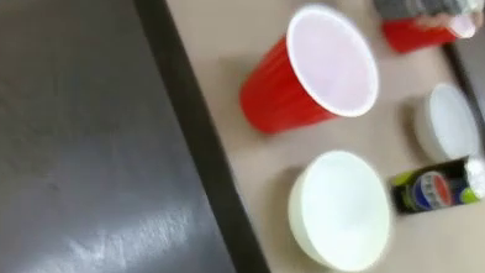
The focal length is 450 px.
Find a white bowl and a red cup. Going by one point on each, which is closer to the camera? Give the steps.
White bowl: at (338, 206), depth ≈ 41.7 cm
Red cup: at (296, 99), depth ≈ 34.8 cm
Comparison: 34.8 < 41.7
Closer: red cup
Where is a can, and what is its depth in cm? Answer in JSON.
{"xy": [462, 182], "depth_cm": 41.9}
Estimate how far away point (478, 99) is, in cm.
67.8
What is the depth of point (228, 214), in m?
0.377
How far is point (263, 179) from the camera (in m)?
0.419
